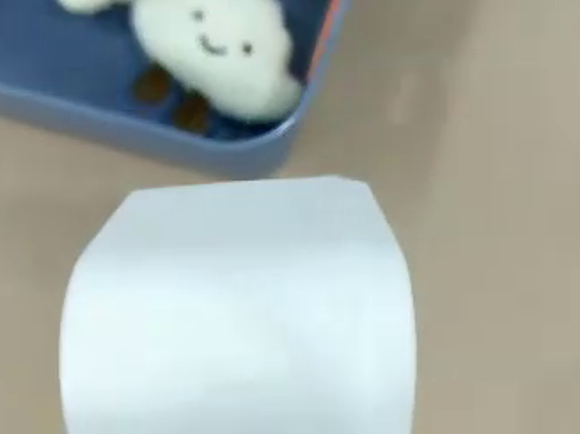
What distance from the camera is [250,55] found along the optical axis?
334 mm

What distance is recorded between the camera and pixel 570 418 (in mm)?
359

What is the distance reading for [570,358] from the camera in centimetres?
36.5

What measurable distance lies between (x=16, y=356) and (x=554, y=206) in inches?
13.57

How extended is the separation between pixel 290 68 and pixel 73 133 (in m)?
0.136

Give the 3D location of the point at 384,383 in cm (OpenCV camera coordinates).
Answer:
(1.2, 2.2, 8.1)

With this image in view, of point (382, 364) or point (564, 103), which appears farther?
point (564, 103)

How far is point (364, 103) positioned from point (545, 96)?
0.121 m

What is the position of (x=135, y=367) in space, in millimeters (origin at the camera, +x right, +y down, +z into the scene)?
(-20, 19, 80)

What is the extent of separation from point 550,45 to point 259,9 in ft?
0.658

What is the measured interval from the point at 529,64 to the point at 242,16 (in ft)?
0.634

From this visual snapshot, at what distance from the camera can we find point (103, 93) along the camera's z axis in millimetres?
383

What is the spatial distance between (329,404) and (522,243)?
1.071 feet

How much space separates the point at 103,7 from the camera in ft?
1.292

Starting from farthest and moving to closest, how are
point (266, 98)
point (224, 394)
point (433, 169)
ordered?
point (433, 169) > point (266, 98) > point (224, 394)

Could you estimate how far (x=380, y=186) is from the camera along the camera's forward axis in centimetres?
38.1

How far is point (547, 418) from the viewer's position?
359 millimetres

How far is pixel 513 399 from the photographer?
0.361 metres

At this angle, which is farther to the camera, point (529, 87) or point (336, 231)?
point (529, 87)

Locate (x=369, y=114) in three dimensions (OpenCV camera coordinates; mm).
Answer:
(49, -63, 389)

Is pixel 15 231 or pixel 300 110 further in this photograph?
pixel 15 231

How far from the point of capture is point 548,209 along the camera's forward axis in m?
0.381

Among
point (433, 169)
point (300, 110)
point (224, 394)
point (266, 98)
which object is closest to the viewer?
point (224, 394)
